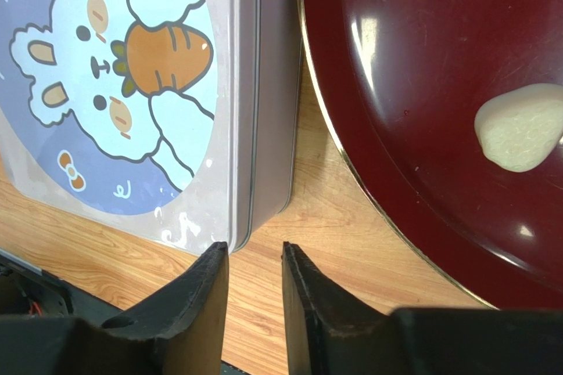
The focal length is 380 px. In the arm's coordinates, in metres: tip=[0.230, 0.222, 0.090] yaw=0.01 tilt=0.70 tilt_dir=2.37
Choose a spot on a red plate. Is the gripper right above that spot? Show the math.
Red plate: pixel (521, 233)
Spot straight below the gripper: (325, 190)
Gap right in the image: about 0.093 m
Gap up in the image: about -0.003 m
Image right, in the arm's axes = (cos(yaw), sin(yaw)) = (cos(0.01), sin(0.01)) = (1.000, 0.010)
Image up, in the arm's axes = (-sin(yaw), cos(yaw)) = (-0.010, 1.000)
Move = gap right * image right + gap up * image up = 0.093 * (1.000, 0.010) + (-0.003) * (-0.010, 1.000) = (0.093, -0.002) m
Goal = tip + move = (0.230, 0.222) + (0.093, -0.002) = (0.323, 0.220) m
Length of the move = sqrt(0.093^2 + (-0.002)^2) = 0.093 m
Lined up (within 0.02 m)? 0.093 >= 0.02, so no
